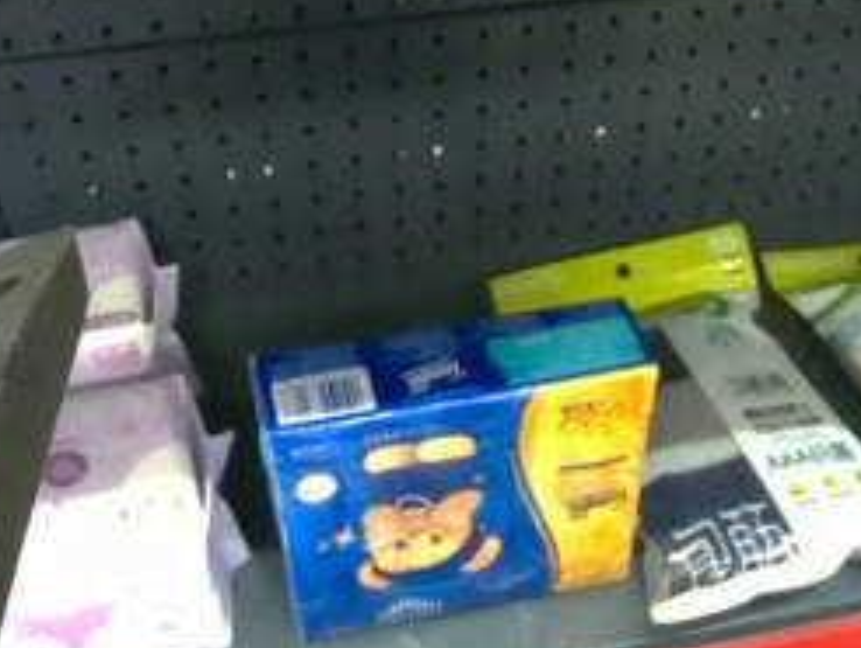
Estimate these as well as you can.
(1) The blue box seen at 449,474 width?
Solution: 16.1cm
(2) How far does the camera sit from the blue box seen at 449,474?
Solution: 47.4cm
